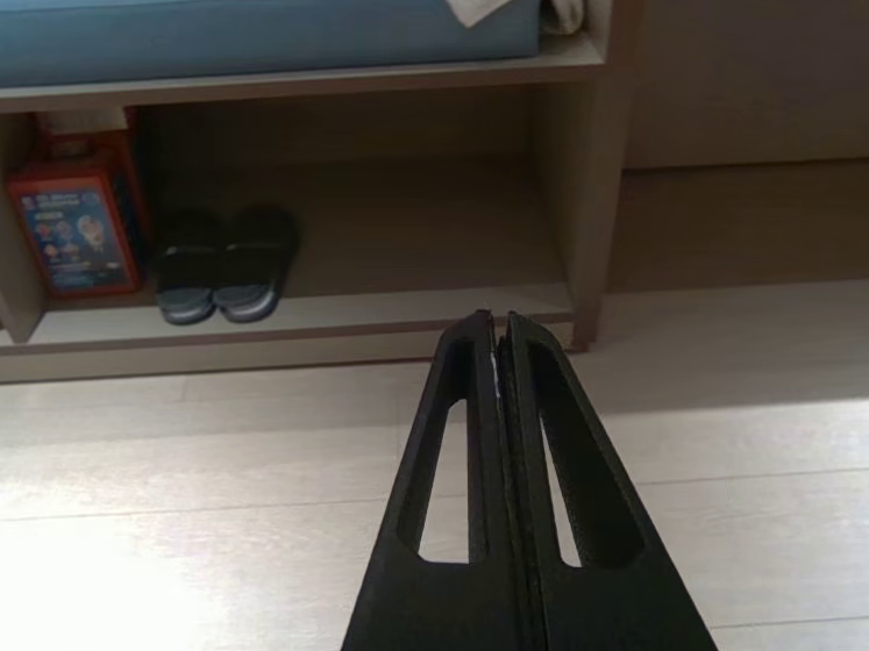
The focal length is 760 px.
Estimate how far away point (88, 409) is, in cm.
106.7
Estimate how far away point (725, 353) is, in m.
1.115
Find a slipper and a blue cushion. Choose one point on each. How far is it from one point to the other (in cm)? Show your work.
Slipper: at (265, 229), depth ~ 120.5 cm
Blue cushion: at (58, 14), depth ~ 80.7 cm
Difference in the image plane ~ 21.0 cm
Depth difference = 120.5 - 80.7 = 39.8 cm
Distance = sqrt(difference in the image plane**2 + depth difference**2) = sqrt(21.0**2 + 39.8**2) = 45.0 cm
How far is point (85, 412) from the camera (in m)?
1.064
